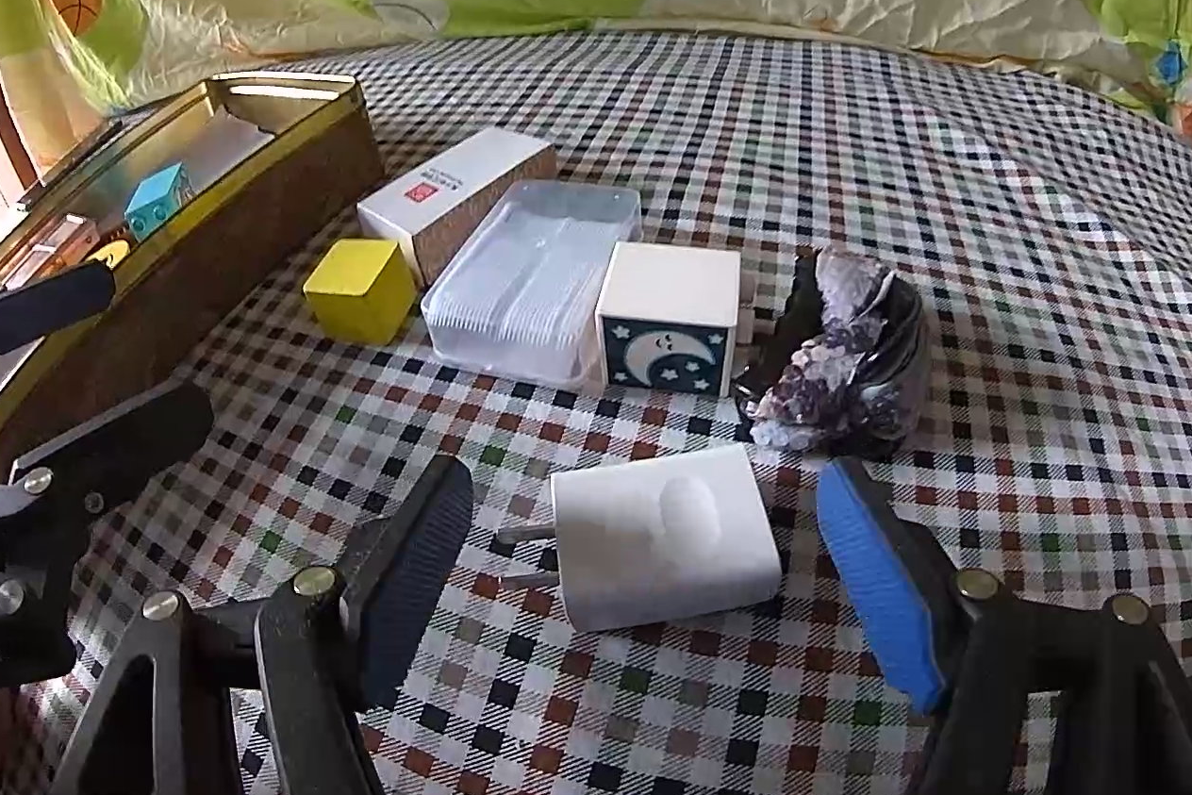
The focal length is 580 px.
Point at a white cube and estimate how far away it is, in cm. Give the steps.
Position in the image: (670, 302)
Edges: (661, 389), (673, 245)
Apparent size = sqrt((673 - 661)^2 + (389 - 245)^2) = 144 px
Real size: about 4.2 cm
Depth = focal length * real size / apparent size = 580 * 4.2 / 144 = 16.9 cm
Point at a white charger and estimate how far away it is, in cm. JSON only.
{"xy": [659, 540], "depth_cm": 11.7}
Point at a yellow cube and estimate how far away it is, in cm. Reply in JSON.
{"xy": [360, 293], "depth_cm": 17.3}
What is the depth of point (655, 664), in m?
0.12
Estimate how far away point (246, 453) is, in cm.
15.5
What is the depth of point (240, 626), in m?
0.06
